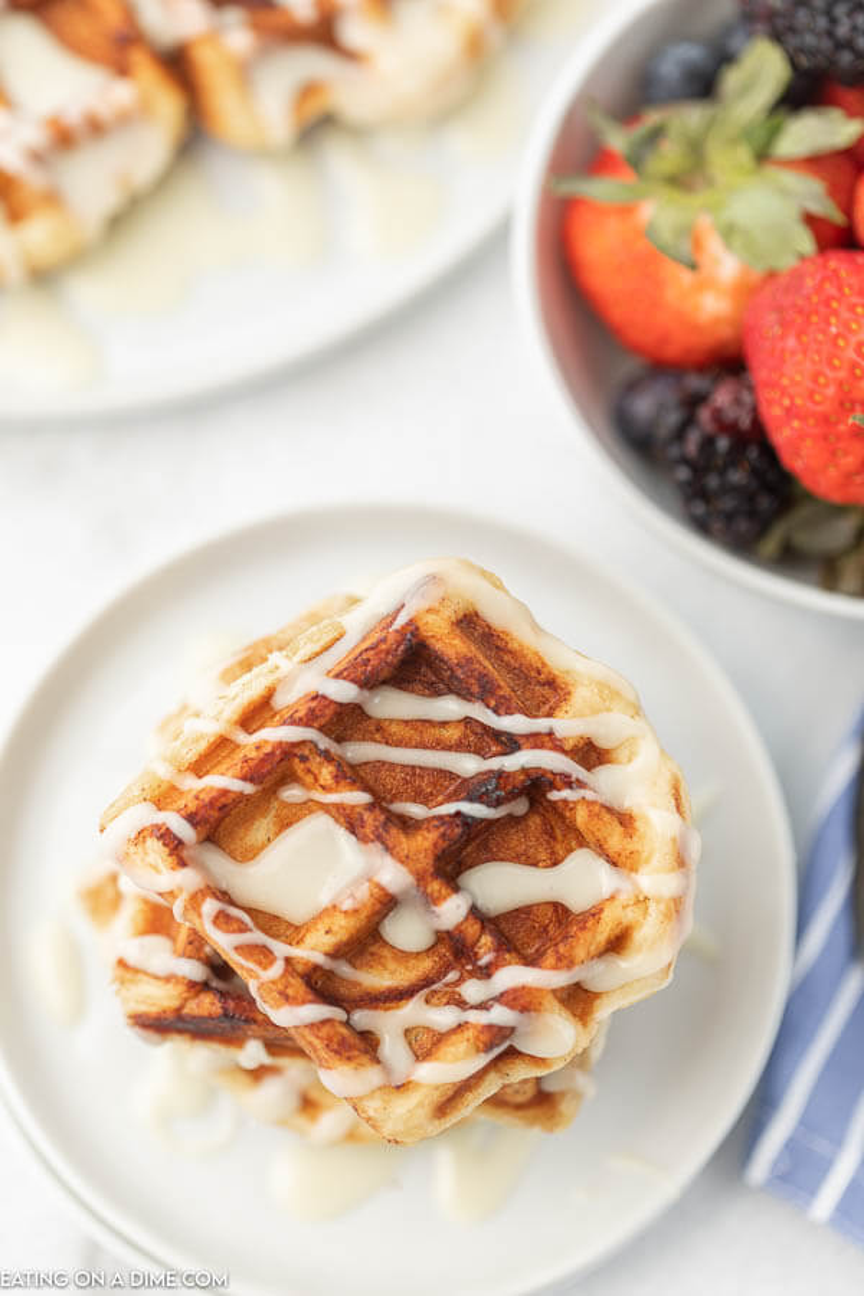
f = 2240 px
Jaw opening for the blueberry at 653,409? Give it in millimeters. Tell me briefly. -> I'd say 15 mm.
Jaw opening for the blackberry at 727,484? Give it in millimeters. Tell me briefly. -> I'd say 22 mm.
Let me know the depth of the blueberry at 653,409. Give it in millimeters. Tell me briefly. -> 393 mm from the camera.
